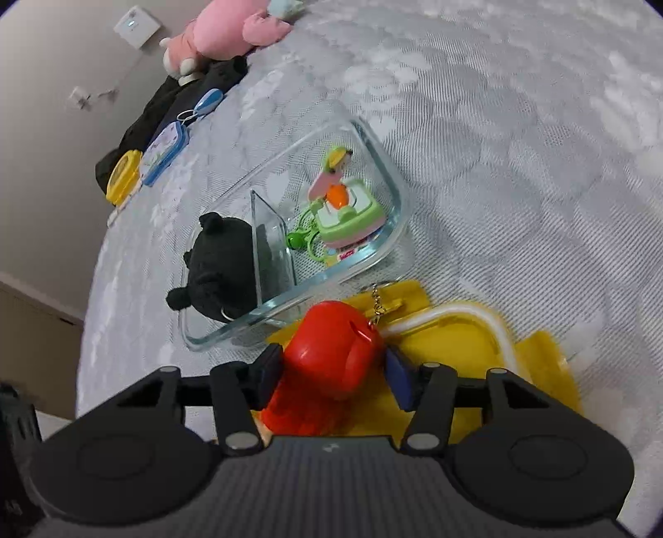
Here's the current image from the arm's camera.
Prompt: what is distance of the pink plush located at (223, 33) to the camera
Options: 62cm | 101cm
Response: 62cm

Prompt: Find the distance between point (300, 263) and the camera.
Options: 14cm | 25cm
Response: 25cm

Prompt: Which is nearest the camera out of point (301, 56) and point (178, 266)?
Options: point (178, 266) | point (301, 56)
Response: point (178, 266)

Prompt: What's the camera's distance to point (170, 170)?
Options: 13cm | 57cm | 27cm | 6cm
Response: 57cm

